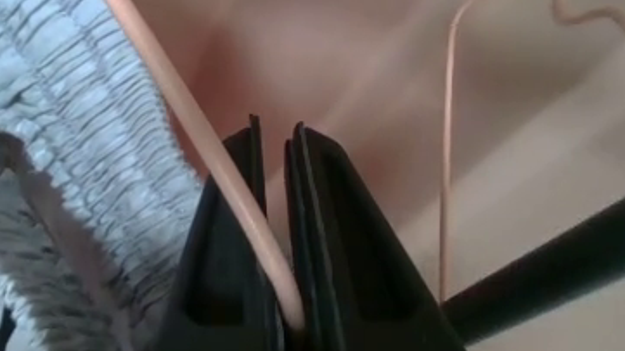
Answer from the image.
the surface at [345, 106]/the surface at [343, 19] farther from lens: The surface at [345, 106].
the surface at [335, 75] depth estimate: 0.488 m.
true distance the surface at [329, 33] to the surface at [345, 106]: 0.085 m.
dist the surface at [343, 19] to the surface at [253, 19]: 0.071 m.
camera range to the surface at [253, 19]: 0.446 m.
